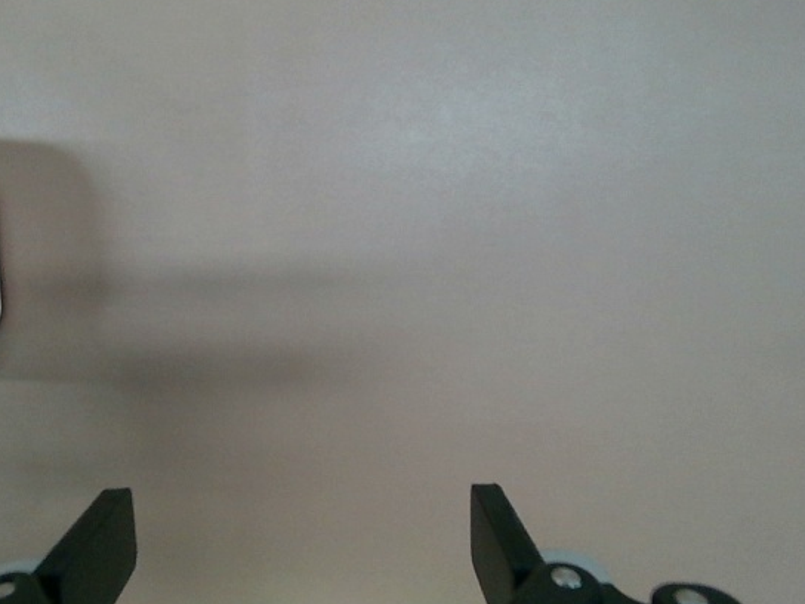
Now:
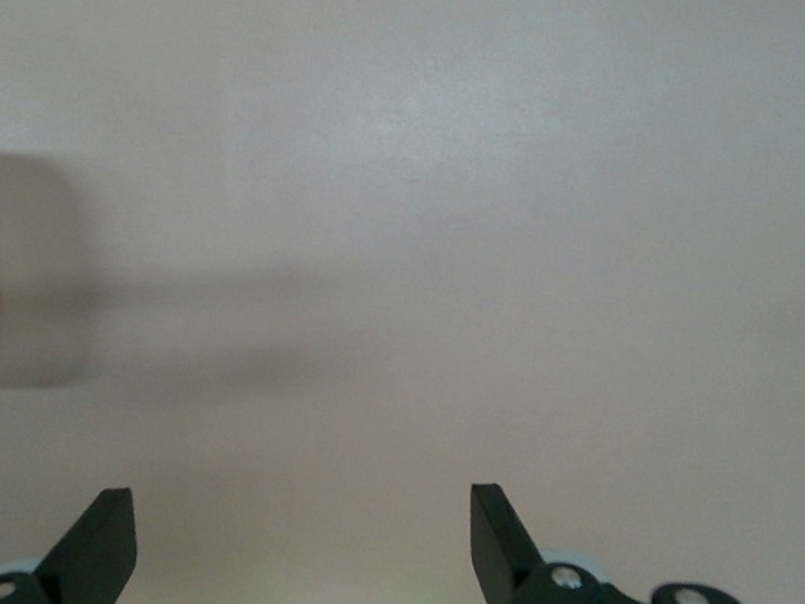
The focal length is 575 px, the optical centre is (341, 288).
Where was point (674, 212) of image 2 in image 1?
[718, 237]
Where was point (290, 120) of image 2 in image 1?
[317, 122]
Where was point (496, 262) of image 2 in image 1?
[524, 280]
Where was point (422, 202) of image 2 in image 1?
[449, 213]
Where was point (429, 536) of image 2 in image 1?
[438, 562]
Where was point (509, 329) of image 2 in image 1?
[534, 351]
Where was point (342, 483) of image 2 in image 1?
[350, 500]
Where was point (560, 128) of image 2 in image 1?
[599, 142]
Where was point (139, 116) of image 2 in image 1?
[163, 111]
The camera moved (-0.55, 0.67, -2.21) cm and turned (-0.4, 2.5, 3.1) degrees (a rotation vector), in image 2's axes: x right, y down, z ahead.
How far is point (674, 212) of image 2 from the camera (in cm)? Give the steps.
Match in image 1: (718, 237)
Lens distortion: small
Corrected for the turn = (718, 237) rotated by (0.4, -2.5, -3.1) degrees = (680, 215)
Parallax in x = 680 - 674 = 6 px, too small to triangulate
Depth ≈ 59.6 cm
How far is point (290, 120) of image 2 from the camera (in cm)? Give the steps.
Match in image 1: (317, 122)
Lens distortion: small
Corrected for the turn = (317, 122) rotated by (0.4, -2.5, -3.1) degrees = (283, 119)
Parallax in x = 283 - 290 = -7 px, too small to triangulate
Depth ≈ 58.3 cm
